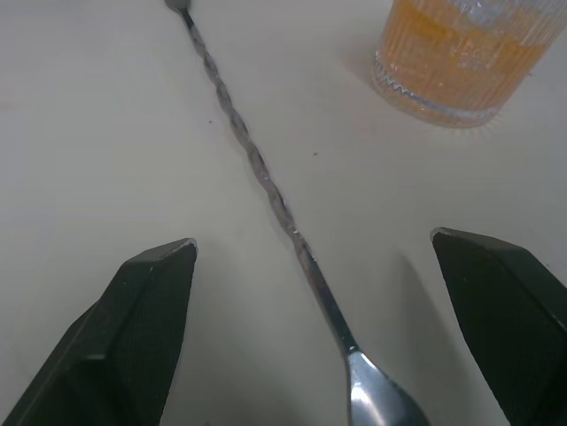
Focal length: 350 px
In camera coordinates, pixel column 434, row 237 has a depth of 106 mm.
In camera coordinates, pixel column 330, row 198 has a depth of 122 mm.
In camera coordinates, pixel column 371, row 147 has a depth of 142 mm.
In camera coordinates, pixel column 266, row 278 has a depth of 105 mm.
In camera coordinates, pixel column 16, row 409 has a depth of 53 mm.
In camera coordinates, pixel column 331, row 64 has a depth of 175 mm.
